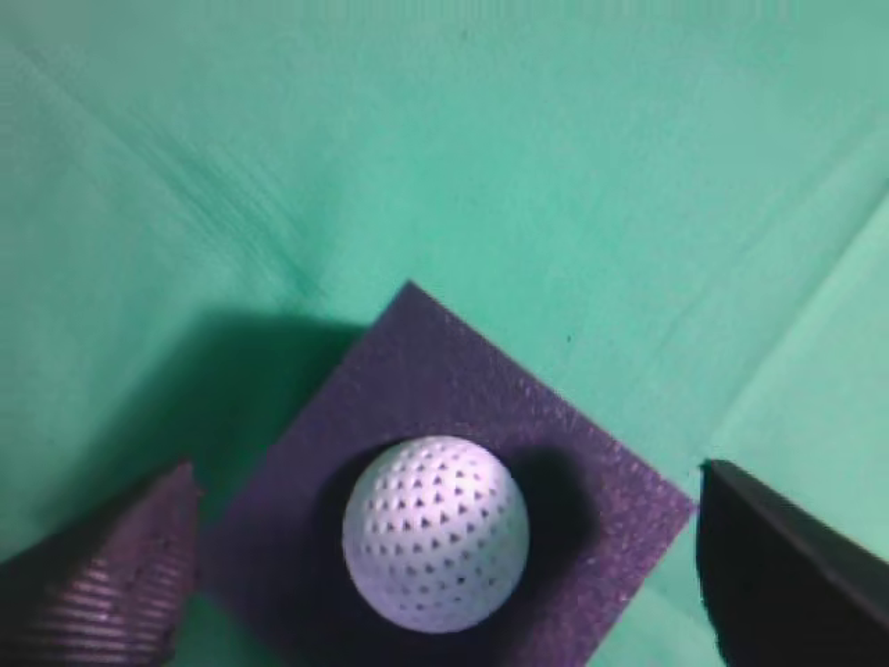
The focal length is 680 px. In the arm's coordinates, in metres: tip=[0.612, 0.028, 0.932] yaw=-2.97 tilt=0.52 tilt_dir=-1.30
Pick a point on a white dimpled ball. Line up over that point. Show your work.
White dimpled ball: pixel (434, 534)
Going straight down, the gripper lands at: (446, 436)
Error right in the picture ~ -0.003 m
Error up in the picture ~ -0.018 m
Picture right, in the arm's axes = (cos(yaw), sin(yaw)) = (cos(-2.97), sin(-2.97)) = (-0.985, -0.171)
Picture up, in the arm's axes = (-sin(yaw), cos(yaw)) = (0.171, -0.985)
Move = error right * picture right + error up * picture up = -0.003 * (-0.985, -0.171) + (-0.018) * (0.171, -0.985) = (0.000, 0.018) m
Target = tip + move = (0.612, 0.028) + (0.000, 0.018) = (0.612, 0.046) m
Distance to move = sqrt(0.000**2 + 0.018**2) = 0.018 m
Already lined up (within 0.02 m)? 0.018 < 0.02, so yes
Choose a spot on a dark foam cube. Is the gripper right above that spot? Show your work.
Dark foam cube: pixel (584, 445)
Going straight down, the gripper lands at: (446, 436)
Error right in the picture ~ 0.031 m
Error up in the picture ~ -0.002 m
Picture right, in the arm's axes = (cos(yaw), sin(yaw)) = (cos(-2.97), sin(-2.97)) = (-0.985, -0.171)
Picture up, in the arm's axes = (-sin(yaw), cos(yaw)) = (0.171, -0.985)
Move = error right * picture right + error up * picture up = 0.031 * (-0.985, -0.171) + (-0.002) * (0.171, -0.985) = (-0.031, -0.003) m
Target = tip + move = (0.612, 0.028) + (-0.031, -0.003) = (0.581, 0.025) m
Distance to move = sqrt((-0.031)**2 + (-0.003)**2) = 0.031 m
Lined up (within 0.02 m)? 0.031 >= 0.02, so no
